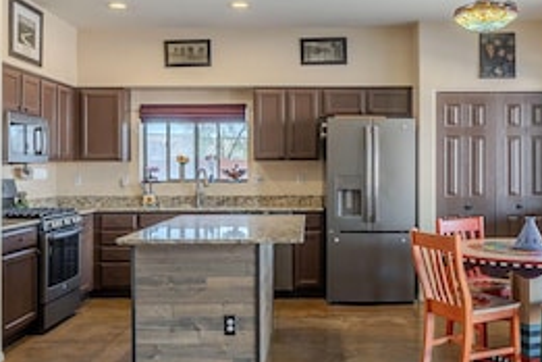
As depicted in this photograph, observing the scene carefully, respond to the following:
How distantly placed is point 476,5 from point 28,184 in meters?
4.20

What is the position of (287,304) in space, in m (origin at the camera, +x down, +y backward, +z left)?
(1.13, -6.00, -0.16)

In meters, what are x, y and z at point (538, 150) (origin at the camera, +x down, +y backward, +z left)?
(-0.29, -6.06, -2.57)

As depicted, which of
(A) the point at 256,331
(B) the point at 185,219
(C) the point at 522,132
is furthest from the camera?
(C) the point at 522,132

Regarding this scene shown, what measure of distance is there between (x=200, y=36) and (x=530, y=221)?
12.6 feet

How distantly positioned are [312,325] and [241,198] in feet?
6.17

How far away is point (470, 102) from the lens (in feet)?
20.0

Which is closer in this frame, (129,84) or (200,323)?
(200,323)

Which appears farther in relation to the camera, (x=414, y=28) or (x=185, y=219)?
(x=414, y=28)

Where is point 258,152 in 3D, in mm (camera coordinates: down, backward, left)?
(-285, -6433, 112)

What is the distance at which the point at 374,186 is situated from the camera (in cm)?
587

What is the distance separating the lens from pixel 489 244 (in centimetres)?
424

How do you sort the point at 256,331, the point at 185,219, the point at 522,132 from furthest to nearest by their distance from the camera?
the point at 522,132 > the point at 185,219 > the point at 256,331

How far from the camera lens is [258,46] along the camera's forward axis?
6505mm

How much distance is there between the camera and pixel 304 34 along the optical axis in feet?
21.3

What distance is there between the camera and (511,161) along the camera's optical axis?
607 cm

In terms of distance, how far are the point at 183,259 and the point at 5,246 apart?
1.49 metres

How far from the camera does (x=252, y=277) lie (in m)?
3.76

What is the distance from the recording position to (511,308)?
3858mm

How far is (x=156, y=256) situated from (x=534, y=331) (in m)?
2.30

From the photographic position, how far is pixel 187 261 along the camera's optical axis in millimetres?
3776

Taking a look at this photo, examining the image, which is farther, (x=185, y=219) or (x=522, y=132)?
(x=522, y=132)

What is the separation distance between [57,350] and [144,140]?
2732 millimetres
